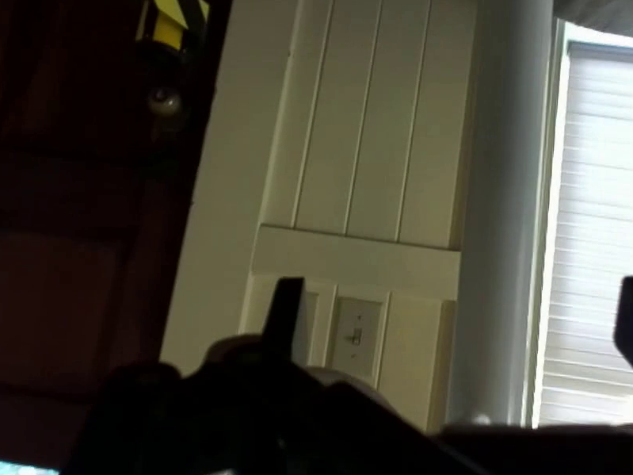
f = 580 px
**Question:** Quick one: depth of the point at (505, 172), in cm?
**Answer:** 28.6

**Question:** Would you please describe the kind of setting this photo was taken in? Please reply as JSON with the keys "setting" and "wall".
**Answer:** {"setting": "indoors", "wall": "pale panelling with vertical grooves"}

**Question:** From where the camera is, is the spot at (306, 250) the more distant one compared to the spot at (487, 16)?
**Answer:** Yes

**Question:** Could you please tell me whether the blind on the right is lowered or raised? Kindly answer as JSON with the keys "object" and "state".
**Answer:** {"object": "blind", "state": "lowered"}

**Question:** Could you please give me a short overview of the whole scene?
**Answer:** This is a dim, tilted indoor view with a dark reddish-brown door with a round knob on the left, and a yellow and black object near the knob. A pale panelled wall with a light switch fills the middle, and bright daylight comes through a covered window on the right. Dark silhouetted shapes, likely parts of the gripper, block some of the bottom and right edge.

